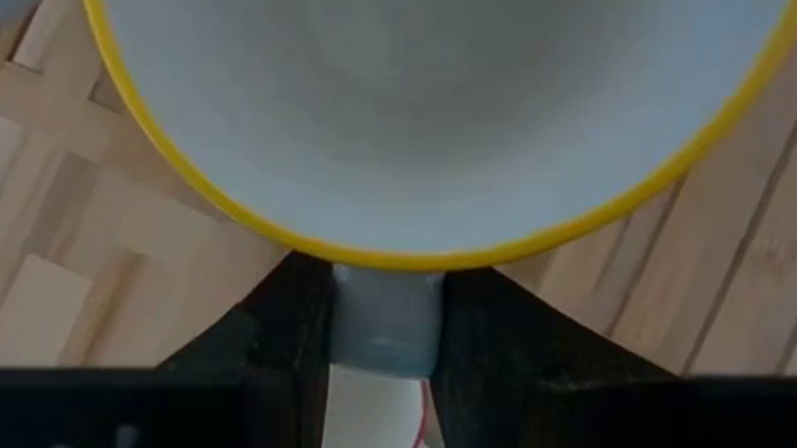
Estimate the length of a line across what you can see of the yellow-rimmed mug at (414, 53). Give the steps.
Actual span ≈ 8.1 cm
Endpoints: (105, 53), (783, 53)
Span in the image = 783 - 105 = 678 px
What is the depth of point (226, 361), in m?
0.061
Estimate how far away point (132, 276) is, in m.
0.330
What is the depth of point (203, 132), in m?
0.080
